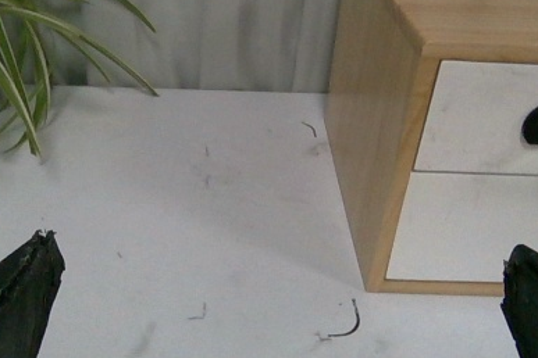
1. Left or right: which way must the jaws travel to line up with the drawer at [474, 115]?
right
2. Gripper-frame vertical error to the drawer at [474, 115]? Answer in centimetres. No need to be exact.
down: 10
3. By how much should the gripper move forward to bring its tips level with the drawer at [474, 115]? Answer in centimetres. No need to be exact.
22
